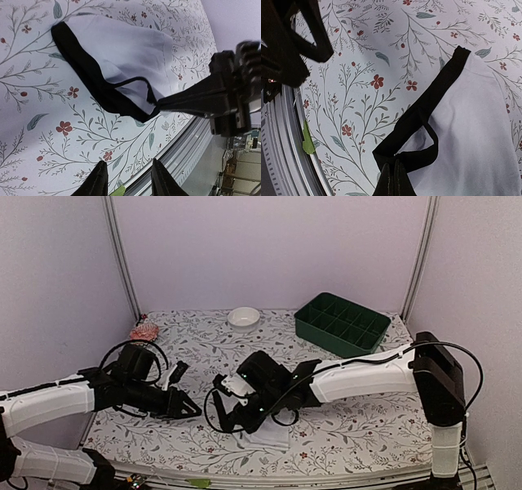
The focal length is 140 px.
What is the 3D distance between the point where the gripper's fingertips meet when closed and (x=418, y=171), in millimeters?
59

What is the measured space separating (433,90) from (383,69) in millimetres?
73

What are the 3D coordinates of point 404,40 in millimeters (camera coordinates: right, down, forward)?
(18, -83, 193)

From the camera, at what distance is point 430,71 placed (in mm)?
173

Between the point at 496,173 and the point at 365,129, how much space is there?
0.567 feet

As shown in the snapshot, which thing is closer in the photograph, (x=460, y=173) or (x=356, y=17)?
(x=460, y=173)

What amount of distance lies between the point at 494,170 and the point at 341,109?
0.693 feet

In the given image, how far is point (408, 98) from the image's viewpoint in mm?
170

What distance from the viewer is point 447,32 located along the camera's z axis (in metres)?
0.182

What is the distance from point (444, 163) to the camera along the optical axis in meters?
0.132

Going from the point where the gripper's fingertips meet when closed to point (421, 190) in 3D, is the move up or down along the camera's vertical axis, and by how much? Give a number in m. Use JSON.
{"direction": "down", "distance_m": 0.056}

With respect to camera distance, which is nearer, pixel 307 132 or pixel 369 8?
pixel 307 132

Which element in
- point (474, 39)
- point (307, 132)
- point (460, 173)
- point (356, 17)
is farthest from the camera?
point (356, 17)

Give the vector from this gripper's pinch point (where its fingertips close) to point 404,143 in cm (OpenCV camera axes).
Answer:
(1.3, 0.0, 5.6)

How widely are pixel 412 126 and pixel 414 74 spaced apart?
0.222 ft

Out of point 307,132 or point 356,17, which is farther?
point 356,17

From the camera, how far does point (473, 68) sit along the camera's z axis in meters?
0.141

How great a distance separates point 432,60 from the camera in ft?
0.578

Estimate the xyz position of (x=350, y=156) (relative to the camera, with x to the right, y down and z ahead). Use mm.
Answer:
(-55, 79, 166)

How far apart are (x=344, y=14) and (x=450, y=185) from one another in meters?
0.331

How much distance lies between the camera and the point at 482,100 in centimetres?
13.4

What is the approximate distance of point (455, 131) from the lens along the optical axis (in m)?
0.138

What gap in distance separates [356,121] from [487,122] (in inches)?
6.31

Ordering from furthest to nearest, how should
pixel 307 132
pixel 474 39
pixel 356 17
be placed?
1. pixel 356 17
2. pixel 307 132
3. pixel 474 39

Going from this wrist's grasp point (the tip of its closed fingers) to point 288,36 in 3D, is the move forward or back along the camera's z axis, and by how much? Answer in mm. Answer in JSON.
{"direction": "back", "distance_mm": 38}

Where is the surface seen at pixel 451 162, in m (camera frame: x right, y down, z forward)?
(0.064, 0.070, 0.130)

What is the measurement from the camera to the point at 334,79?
200 mm
